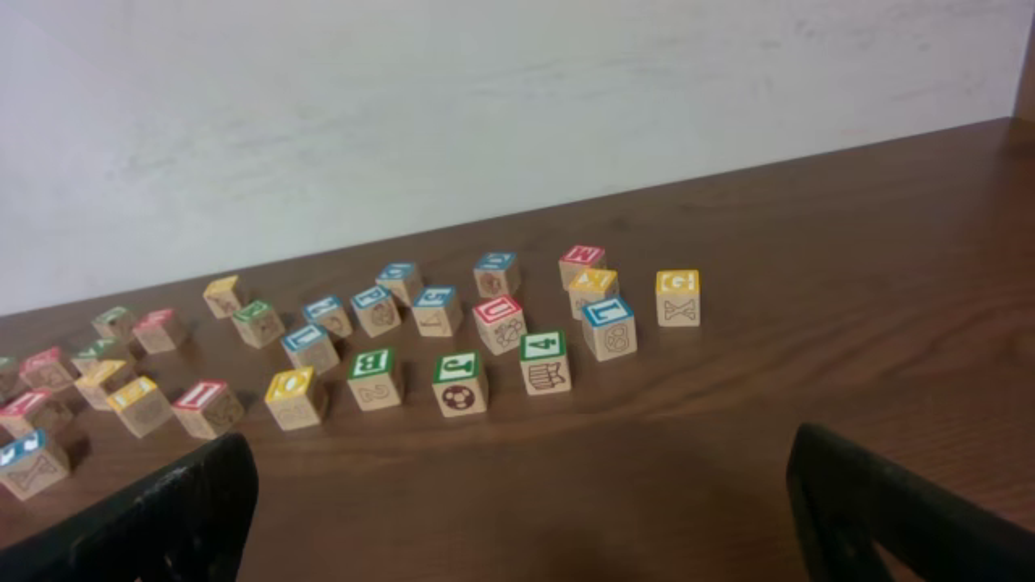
Q1. Does the block located at 375,372 stretch wider than 7 cm? Reply YES or NO.
A1. NO

Q2. What depth would a depth sensor at the camera report for the wooden cube located at 206,409? Use a full sentence.
A2. The camera is separated from the wooden cube located at 206,409 by 36.5 cm.

Q3. Quick one: depth of the block located at 375,372? Use a full sentence.
A3. The depth of the block located at 375,372 is 36.0 cm.

Q4. Please estimate how far the wooden cube located at 206,409 lies from the block located at 375,372. Use a full sentence.
A4. The actual distance between the wooden cube located at 206,409 and the block located at 375,372 is close to 12.4 cm.

